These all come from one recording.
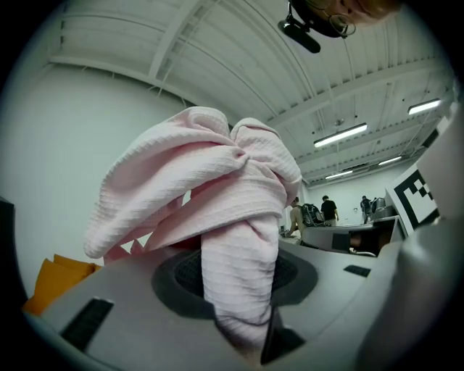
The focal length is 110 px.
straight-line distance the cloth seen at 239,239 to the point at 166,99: 63.9 in
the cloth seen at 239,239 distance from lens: 2.5 in
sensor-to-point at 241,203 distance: 2.8 in
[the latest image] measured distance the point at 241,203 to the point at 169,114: 56.8 in
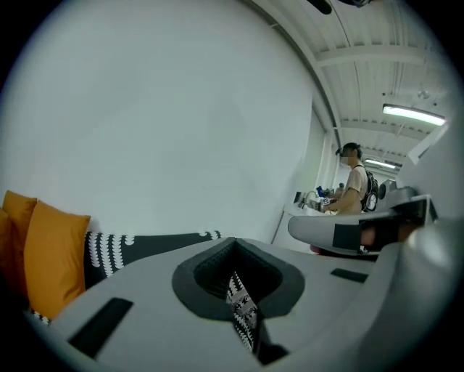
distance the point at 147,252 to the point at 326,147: 131.5 in
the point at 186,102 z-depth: 15.9 in
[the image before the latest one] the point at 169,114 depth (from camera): 40.2 in
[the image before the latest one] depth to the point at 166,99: 39.6 in
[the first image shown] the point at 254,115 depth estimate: 62.4 in
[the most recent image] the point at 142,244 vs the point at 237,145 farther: the point at 237,145
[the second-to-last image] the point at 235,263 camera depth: 2.4 in
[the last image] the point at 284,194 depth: 42.3 in
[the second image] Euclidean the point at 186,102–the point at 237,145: 13.6 in
